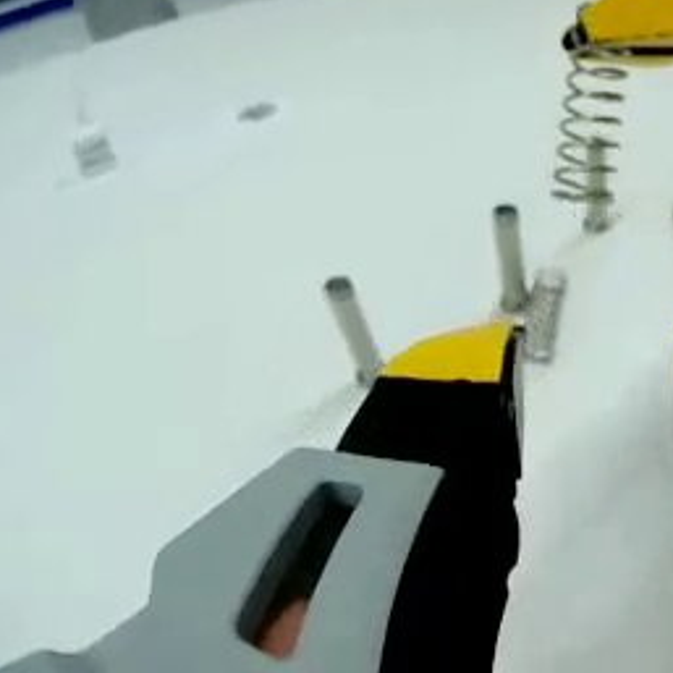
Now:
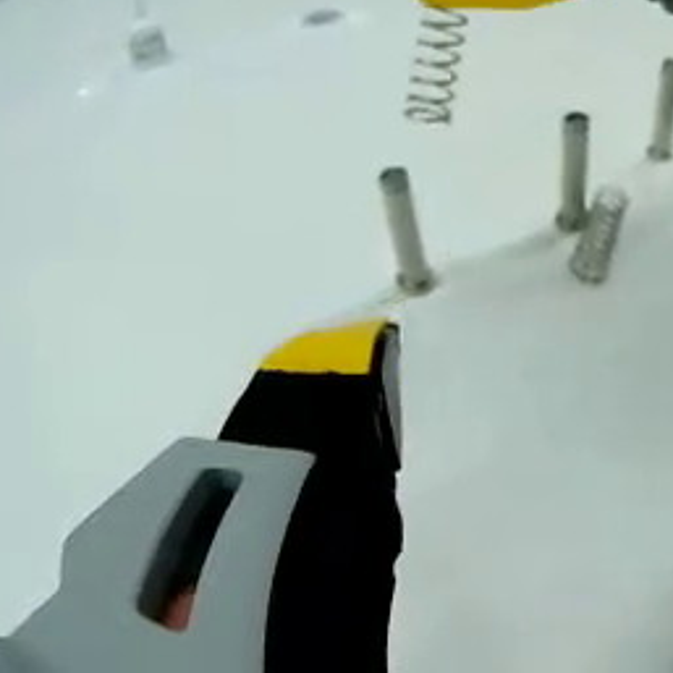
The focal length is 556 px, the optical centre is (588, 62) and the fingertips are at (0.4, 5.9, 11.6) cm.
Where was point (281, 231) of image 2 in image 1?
[239, 338]
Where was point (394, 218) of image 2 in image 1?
[343, 323]
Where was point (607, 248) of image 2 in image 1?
[551, 326]
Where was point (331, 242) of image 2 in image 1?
[287, 346]
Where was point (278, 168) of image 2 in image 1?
[230, 275]
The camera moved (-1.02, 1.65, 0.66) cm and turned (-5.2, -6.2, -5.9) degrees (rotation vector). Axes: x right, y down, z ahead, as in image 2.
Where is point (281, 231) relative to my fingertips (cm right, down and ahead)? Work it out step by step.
Same point in image 1: (239, 338)
Lens distortion: too large to triangulate
Depth by eye ≈ 23.3 cm
Right of the camera ≈ -15.0 cm
Down from the camera ≈ 8.3 cm
From the fingertips = (right, down, depth) - fingertips = (-15.0, 8.3, 23.3) - (0.4, 5.9, 11.6) = (-15.4, 2.4, 11.7) cm
Is that point where the fingertips would close? no
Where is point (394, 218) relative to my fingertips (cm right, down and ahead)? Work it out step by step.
Same point in image 1: (343, 323)
Lens distortion: too large to triangulate
Depth by eye ≈ 19.5 cm
Right of the camera ≈ -7.3 cm
Down from the camera ≈ 5.9 cm
From the fingertips = (right, down, depth) - fingertips = (-7.3, 5.9, 19.5) - (0.4, 5.9, 11.6) = (-7.7, 0.0, 7.9) cm
Is that point where the fingertips would close? no
